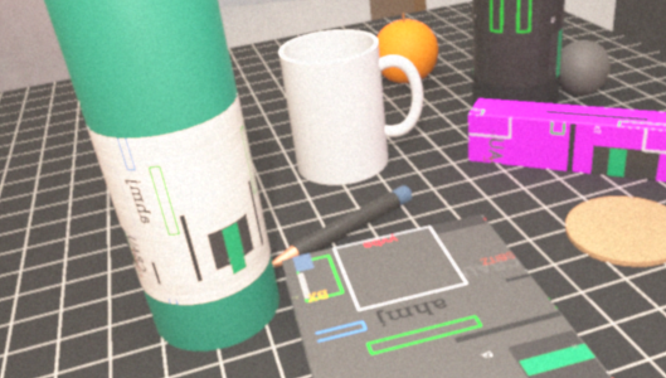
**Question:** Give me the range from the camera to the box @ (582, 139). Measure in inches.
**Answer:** 22.3

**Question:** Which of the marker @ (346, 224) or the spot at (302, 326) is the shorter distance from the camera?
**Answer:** spot at (302, 326)

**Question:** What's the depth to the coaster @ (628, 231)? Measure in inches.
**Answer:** 19.5

